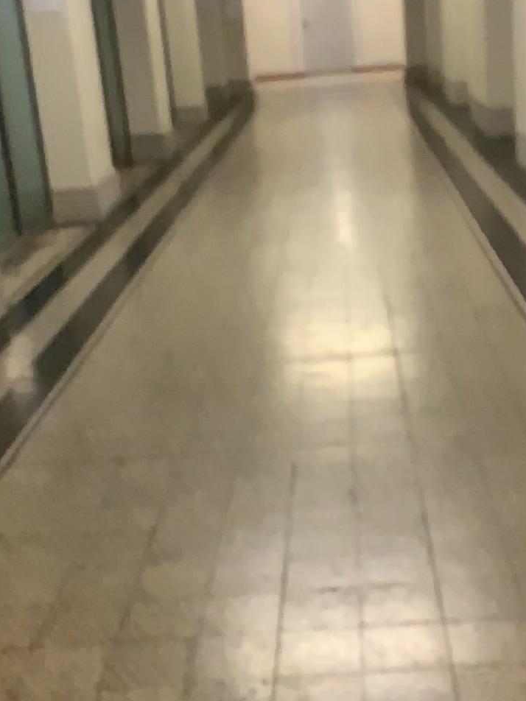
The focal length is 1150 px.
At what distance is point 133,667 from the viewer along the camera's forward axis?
2731 millimetres

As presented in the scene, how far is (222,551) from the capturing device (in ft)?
10.7

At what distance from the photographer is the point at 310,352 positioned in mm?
4885

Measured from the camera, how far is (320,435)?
13.2ft

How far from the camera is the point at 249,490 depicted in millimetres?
3635

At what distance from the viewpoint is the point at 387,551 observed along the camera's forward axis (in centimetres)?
316
